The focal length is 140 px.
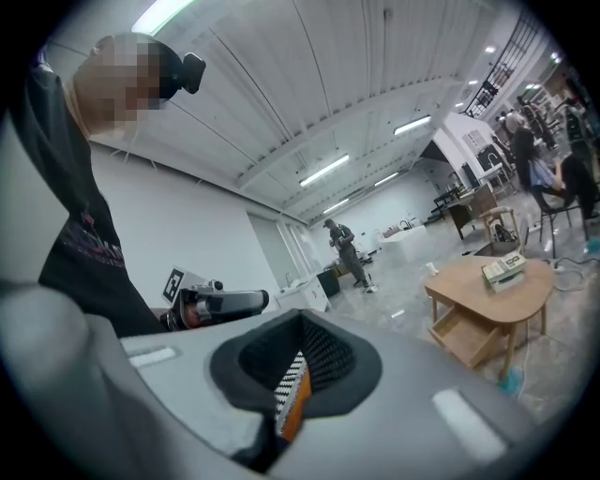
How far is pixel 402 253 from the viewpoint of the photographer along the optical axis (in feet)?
9.147

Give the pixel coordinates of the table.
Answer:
(469,284)

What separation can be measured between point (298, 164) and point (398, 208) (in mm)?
4312

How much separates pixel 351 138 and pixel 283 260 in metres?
3.153

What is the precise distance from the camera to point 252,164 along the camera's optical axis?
2221 mm

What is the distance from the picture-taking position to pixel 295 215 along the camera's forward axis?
16.355 ft

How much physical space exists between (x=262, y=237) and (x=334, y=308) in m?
2.076

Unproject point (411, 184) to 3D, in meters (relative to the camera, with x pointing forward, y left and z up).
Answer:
(4.588, -4.367, 2.192)

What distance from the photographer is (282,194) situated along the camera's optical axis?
3.656 metres

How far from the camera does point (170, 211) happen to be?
1198 millimetres

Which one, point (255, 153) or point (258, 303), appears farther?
point (255, 153)

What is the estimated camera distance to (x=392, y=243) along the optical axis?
3.135 m

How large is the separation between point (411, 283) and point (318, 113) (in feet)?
9.917

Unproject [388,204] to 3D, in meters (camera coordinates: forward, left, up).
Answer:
(4.874, -3.369, 1.332)

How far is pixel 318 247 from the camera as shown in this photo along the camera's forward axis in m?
5.460

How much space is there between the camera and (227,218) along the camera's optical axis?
203.5 cm

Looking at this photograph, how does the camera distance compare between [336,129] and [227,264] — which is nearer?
[227,264]

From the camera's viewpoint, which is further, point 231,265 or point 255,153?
point 255,153
